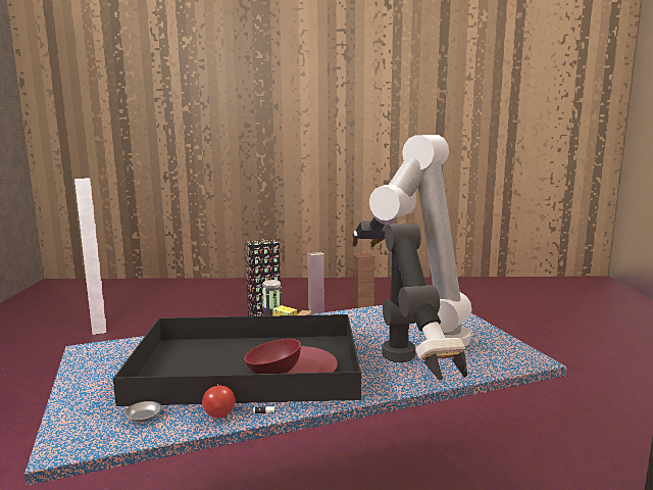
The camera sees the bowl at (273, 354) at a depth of 145 centimetres.
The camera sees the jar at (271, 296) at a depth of 174 centimetres.
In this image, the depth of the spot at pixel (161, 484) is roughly 195 centimetres.
